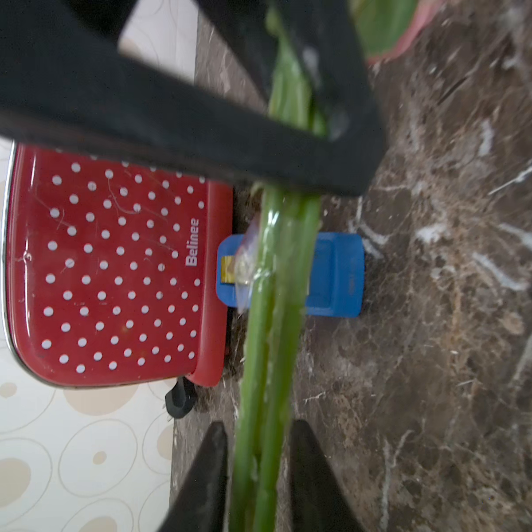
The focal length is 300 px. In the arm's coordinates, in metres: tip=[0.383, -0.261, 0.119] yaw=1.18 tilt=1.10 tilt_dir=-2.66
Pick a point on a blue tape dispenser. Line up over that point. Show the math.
Blue tape dispenser: pixel (336, 276)
Going straight down, the gripper lands at: (432, 384)
Gap right in the picture ≈ -0.038 m
Gap up in the picture ≈ 0.055 m
Picture right, in the arm's axes = (cos(yaw), sin(yaw)) = (cos(1.18), sin(1.18)) = (0.381, 0.925)
Picture up, in the arm's axes = (-sin(yaw), cos(yaw)) = (-0.925, 0.381)
Move = gap right × picture right + gap up × picture up = -0.038 × (0.381, 0.925) + 0.055 × (-0.925, 0.381) = (-0.065, -0.014) m
Goal = tip + move = (0.383, -0.261) + (-0.065, -0.014) = (0.318, -0.275) m
Distance to move = √((-0.065)² + (-0.014)²) = 0.066 m
Lined up before moving (within 0.02 m)? 0.066 ≥ 0.02, so no
